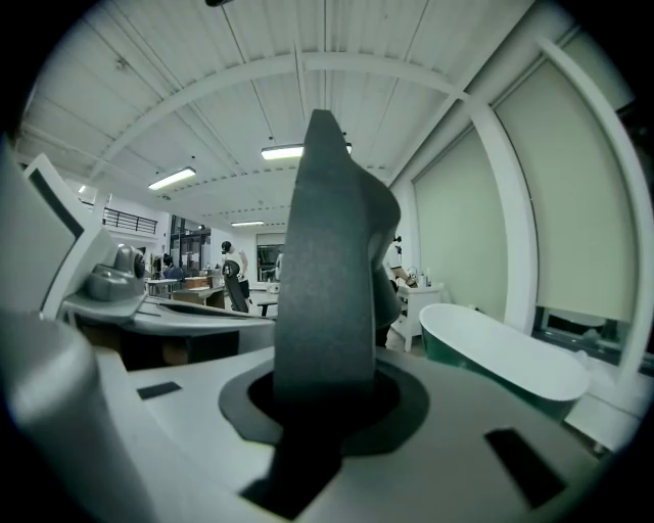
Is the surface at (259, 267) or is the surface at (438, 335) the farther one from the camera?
the surface at (259, 267)
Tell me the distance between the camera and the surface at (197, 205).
11.2 ft
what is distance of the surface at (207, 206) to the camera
11.9 ft
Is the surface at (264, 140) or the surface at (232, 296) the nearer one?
the surface at (232, 296)
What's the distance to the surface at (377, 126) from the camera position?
5.4 ft
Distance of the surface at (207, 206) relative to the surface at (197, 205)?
1.0 ft
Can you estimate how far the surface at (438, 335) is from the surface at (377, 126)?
8.1 ft
